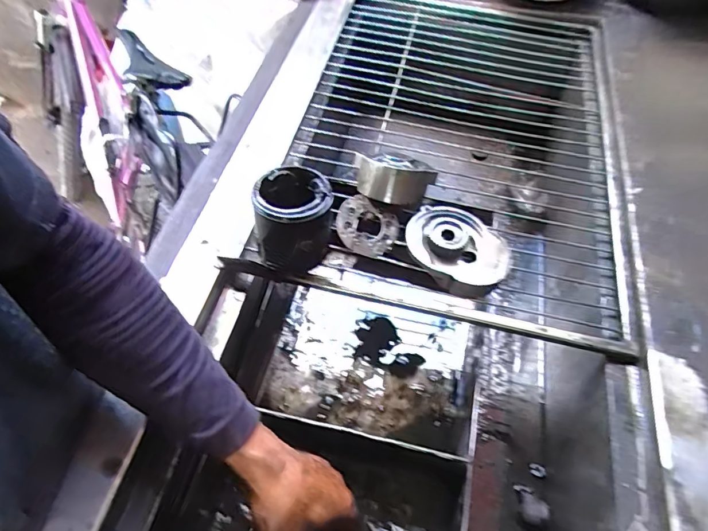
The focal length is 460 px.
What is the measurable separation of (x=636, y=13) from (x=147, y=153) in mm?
837

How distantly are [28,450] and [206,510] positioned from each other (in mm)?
274

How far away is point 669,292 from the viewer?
0.469 meters

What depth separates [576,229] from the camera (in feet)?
1.816

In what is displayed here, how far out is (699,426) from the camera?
399mm

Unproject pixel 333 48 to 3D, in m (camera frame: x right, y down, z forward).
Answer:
(-0.032, -0.332, 0.698)

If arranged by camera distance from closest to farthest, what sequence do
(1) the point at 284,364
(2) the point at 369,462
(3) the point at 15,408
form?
(3) the point at 15,408 → (2) the point at 369,462 → (1) the point at 284,364

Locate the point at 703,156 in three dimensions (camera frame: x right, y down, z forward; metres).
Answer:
(0.436, -0.137, 0.570)

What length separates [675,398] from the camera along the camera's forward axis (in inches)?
16.19

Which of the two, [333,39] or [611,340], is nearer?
[611,340]

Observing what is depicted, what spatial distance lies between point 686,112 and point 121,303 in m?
0.731

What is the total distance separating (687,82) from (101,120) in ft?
4.482

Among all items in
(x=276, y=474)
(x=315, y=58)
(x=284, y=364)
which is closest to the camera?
(x=276, y=474)

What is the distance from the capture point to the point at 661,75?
68.6cm

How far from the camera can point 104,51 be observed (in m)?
1.145

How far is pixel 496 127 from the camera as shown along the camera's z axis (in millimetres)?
640

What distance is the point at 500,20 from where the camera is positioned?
78.5cm

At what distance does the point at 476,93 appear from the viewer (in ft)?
2.267

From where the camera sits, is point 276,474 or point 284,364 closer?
point 276,474

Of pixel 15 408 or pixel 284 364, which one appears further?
pixel 284 364

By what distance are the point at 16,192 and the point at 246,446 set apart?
23.5cm

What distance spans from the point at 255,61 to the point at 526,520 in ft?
3.198

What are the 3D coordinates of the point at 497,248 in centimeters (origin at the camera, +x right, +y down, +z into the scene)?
(15.3, -1.8, 48.6)
